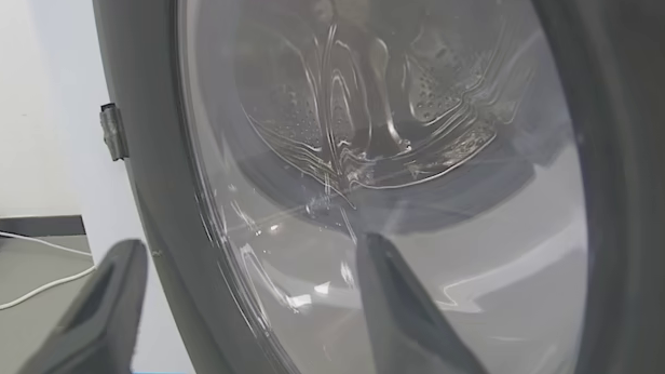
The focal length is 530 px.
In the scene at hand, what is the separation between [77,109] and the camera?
0.437 metres

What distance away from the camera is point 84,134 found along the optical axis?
447mm

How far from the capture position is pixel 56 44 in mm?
415

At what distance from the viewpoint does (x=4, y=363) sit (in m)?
0.798

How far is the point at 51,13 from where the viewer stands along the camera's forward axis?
405 millimetres
